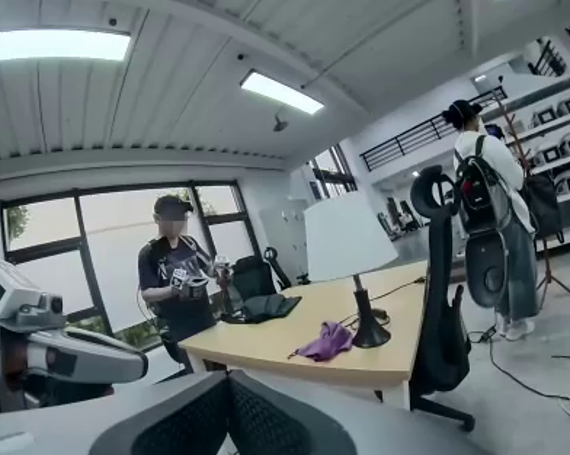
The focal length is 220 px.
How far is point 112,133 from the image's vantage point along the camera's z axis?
75.42 inches

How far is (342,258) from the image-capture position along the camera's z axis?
1.512 feet

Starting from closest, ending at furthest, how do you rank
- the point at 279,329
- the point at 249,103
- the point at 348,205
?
the point at 348,205 < the point at 279,329 < the point at 249,103

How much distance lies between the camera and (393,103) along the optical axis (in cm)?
341.0

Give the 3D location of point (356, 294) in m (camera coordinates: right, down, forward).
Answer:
(0.182, 0.159, 0.535)

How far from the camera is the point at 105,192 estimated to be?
222.6 centimetres

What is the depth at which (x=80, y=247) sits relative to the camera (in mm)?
1798

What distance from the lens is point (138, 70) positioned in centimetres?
145.8

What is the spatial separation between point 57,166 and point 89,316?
1732 mm

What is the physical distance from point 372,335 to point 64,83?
2505 millimetres

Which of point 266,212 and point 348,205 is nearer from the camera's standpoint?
point 348,205

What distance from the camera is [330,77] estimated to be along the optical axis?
264.4 centimetres

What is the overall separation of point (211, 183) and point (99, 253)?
2.128 meters

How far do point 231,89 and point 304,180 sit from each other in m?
3.197

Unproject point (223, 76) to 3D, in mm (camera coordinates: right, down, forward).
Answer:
(-544, -1568, 2022)

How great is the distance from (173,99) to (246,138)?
1.512m

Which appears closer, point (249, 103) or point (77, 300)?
point (77, 300)

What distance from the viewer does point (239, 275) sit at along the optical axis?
2562 mm

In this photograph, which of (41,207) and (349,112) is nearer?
(41,207)

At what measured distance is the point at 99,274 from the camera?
1.870m

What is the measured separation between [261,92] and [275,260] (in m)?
1.871

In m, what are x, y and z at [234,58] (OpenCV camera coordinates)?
(-0.388, -1.640, 1.873)

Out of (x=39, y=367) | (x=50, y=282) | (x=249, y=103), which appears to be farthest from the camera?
(x=249, y=103)
